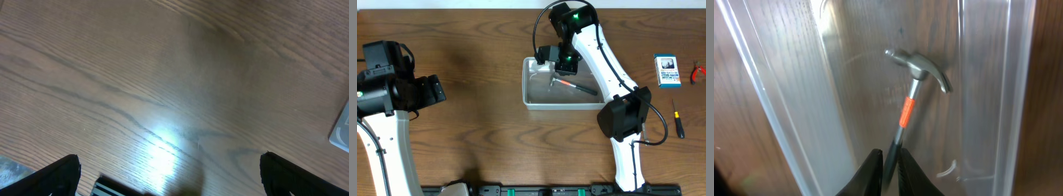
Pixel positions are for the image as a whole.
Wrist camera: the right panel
From the lens, the container seen at 779,103 is about 25.1cm away.
Of the two, the spot at 831,182 and the spot at 953,48, the farther is the spot at 831,182.
Comparing the spot at 927,105 and the spot at 955,46, the smaller distance from the camera belongs to the spot at 955,46.
Along the camera's viewing axis, the spot at 992,114 is 23.0cm out.
In camera coordinates, the spot at 855,9 has a depth of 19.6cm.
The spot at 915,154 is at a depth of 26.4cm.
The actual distance between the container seen at 779,103 and the spot at 831,182 is close to 15.7cm.
In the real scene, the spot at 927,105 and the spot at 855,9 are separated by 14.5cm, point to point.
